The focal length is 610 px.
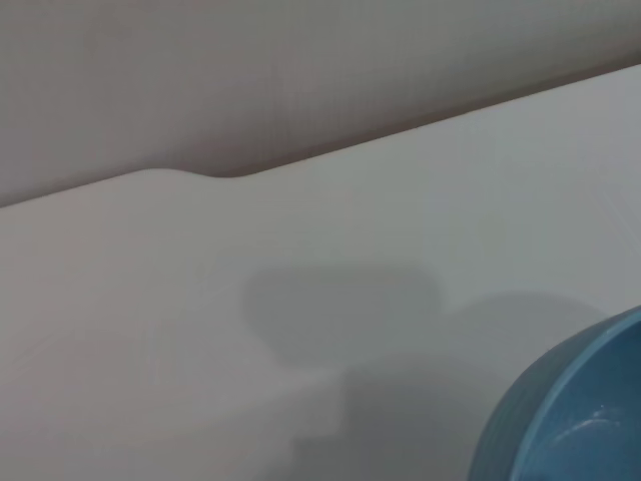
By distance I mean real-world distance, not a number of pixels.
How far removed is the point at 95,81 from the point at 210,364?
0.162 m

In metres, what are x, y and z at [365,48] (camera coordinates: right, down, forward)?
(0.031, -0.119, 0.376)

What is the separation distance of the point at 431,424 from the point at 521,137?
19.1cm

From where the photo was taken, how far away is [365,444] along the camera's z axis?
0.286m

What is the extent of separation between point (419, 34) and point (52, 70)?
214 mm

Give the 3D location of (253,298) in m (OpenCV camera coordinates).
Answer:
(-0.033, 0.030, 0.333)

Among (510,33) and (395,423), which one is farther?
(510,33)

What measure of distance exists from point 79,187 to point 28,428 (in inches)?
5.72

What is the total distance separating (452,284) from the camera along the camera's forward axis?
32.9cm

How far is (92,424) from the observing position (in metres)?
0.304

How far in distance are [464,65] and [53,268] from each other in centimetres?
29.5

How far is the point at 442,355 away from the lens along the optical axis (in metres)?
0.307

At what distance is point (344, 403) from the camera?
0.297 meters

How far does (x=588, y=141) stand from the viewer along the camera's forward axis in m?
0.378

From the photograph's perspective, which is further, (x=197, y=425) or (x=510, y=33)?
(x=510, y=33)

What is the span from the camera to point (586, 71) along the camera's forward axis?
1.556 ft

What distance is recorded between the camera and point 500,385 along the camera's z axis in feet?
0.975

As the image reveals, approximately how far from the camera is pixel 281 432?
291 mm

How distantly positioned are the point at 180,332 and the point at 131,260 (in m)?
0.058

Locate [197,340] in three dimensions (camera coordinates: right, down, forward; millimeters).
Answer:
(-61, 51, 322)
